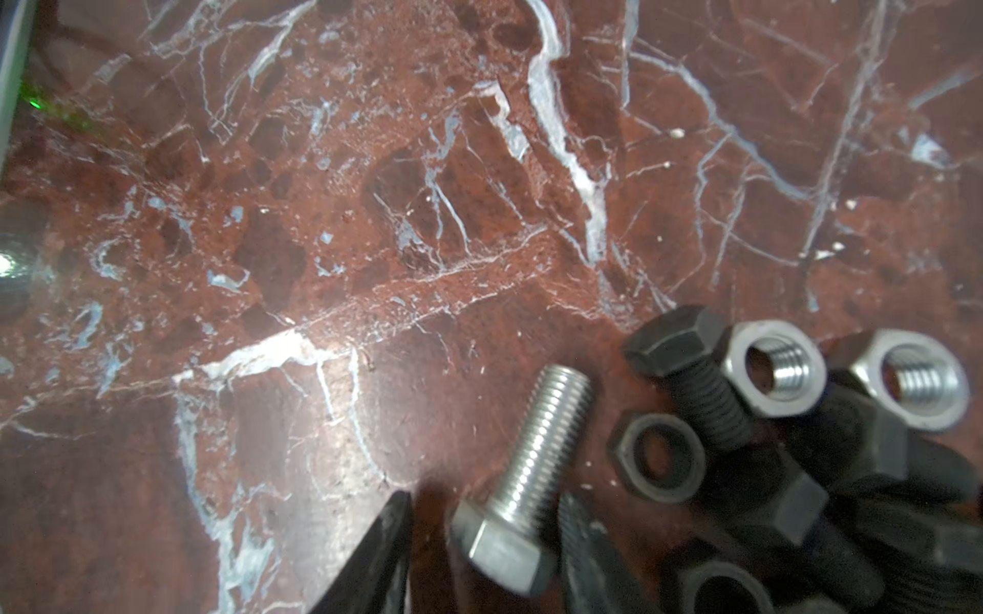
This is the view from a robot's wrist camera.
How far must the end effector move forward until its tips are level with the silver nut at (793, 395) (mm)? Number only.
9
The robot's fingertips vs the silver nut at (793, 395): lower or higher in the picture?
lower
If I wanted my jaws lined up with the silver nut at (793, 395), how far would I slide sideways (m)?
right: 0.084
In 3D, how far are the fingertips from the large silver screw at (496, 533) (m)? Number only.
0.008
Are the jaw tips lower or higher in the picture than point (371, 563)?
higher
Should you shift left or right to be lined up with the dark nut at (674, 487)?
right
